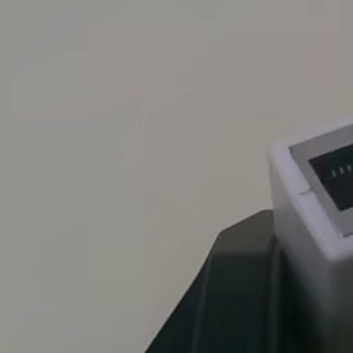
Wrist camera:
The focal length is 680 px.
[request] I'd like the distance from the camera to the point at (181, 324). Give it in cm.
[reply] 7.1
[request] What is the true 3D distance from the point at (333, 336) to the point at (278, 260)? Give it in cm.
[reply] 1.1
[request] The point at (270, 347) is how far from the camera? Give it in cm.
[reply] 6.5
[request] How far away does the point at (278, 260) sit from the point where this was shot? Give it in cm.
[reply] 7.7
